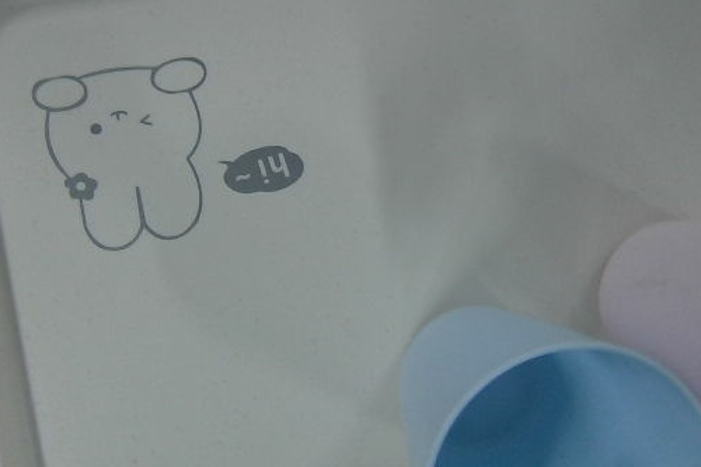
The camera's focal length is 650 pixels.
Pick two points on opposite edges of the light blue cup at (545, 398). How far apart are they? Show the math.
True size ≈ 8.8 cm
Opposite edges: (401, 398), (693, 398)
Apparent size = 693 - 401 = 292 px
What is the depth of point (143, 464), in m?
0.234
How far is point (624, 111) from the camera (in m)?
0.246
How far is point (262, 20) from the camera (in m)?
0.234
